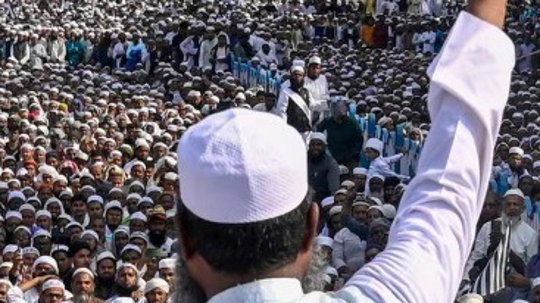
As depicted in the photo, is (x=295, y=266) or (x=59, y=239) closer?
(x=295, y=266)

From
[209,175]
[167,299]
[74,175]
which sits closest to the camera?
[209,175]

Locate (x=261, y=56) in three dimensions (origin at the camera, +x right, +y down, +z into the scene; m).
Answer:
(-0.16, -1.72, 35.92)

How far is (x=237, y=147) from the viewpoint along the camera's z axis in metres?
2.39

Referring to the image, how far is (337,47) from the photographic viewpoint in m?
41.7

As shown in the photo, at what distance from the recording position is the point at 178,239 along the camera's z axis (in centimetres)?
244

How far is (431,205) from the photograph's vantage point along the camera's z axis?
103 inches

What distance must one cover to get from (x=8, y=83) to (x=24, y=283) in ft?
66.2

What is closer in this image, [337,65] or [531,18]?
[337,65]

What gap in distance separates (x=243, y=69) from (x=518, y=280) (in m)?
21.2

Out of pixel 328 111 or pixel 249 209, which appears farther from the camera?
pixel 328 111

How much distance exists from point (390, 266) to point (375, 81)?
27931 millimetres

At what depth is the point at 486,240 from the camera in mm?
14118

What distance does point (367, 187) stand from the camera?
17197 millimetres

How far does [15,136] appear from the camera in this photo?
75.3 ft

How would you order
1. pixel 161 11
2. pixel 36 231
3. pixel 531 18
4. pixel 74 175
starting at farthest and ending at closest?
pixel 161 11 → pixel 531 18 → pixel 74 175 → pixel 36 231

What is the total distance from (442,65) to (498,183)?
633 inches

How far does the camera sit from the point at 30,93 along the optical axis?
2971cm

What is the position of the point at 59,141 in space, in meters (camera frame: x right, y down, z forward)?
(-2.45, -0.11, 22.98)

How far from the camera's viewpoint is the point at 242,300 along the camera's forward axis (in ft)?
7.85

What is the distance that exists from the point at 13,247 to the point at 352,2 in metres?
43.4

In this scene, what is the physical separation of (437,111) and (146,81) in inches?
1308

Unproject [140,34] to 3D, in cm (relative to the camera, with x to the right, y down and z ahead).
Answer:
(-270, -244, 4116)
